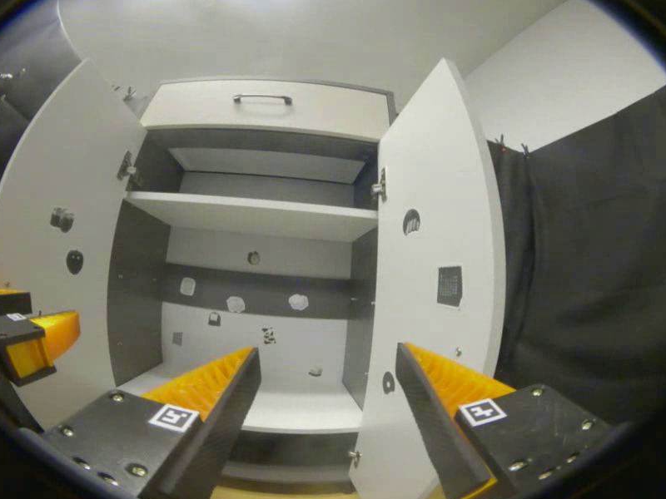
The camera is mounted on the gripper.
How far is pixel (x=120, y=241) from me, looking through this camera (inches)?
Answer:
I'd say 15.2 in.
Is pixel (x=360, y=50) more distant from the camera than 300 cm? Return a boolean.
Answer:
false
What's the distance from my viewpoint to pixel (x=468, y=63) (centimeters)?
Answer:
Around 136.7 cm.
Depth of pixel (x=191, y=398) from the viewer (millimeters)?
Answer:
About 83 mm from the camera.
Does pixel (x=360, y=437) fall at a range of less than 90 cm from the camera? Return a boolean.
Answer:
true
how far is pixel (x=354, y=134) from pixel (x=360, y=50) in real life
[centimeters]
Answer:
roughly 164.0 cm
